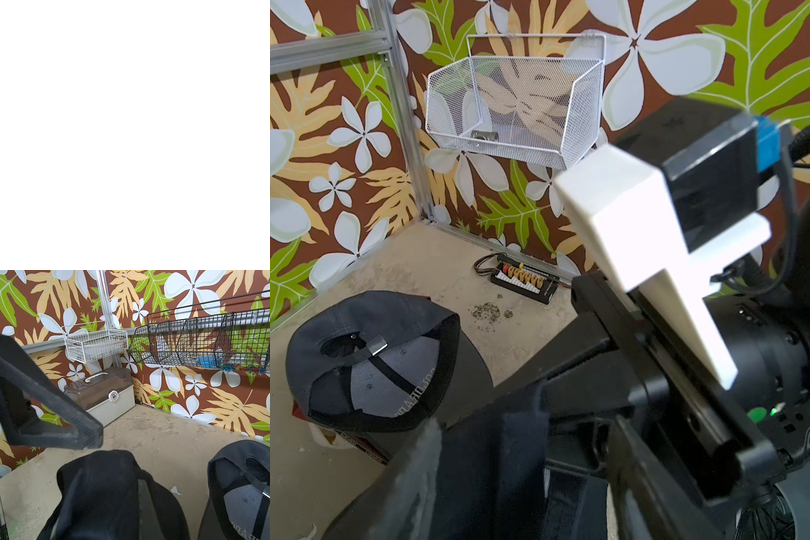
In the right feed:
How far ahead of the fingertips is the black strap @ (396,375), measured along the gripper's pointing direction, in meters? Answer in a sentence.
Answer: Counting only the direction the gripper points, the black strap @ (396,375) is ahead of the jaw tips by 0.269 meters.
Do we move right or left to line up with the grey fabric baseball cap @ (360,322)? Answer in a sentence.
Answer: The grey fabric baseball cap @ (360,322) lies to the gripper's left.
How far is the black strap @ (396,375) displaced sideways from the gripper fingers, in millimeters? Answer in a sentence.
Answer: Laterally, the black strap @ (396,375) lies away from the gripper tips by 192 millimeters left.
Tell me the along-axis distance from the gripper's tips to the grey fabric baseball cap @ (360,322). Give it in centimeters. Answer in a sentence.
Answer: Projected onto the approach axis, the distance from the fingertips to the grey fabric baseball cap @ (360,322) comes to 25.8 centimeters.
